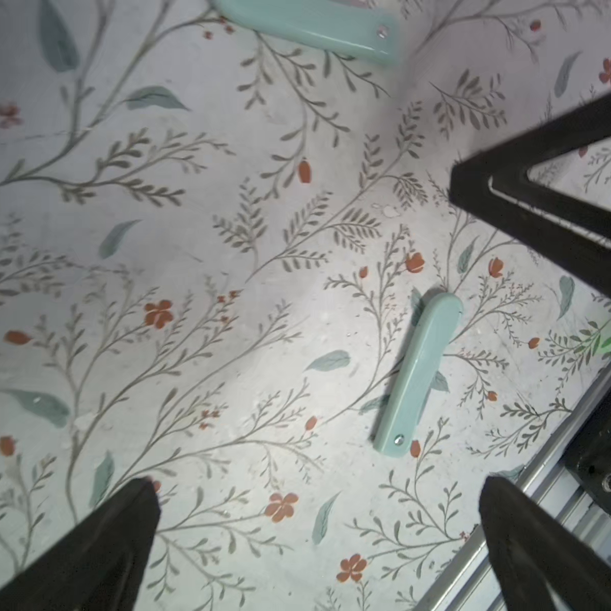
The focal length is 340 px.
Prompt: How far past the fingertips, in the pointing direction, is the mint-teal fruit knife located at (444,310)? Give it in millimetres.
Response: approx. 109 millimetres

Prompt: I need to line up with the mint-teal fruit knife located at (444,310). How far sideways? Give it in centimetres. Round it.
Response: 7 centimetres right

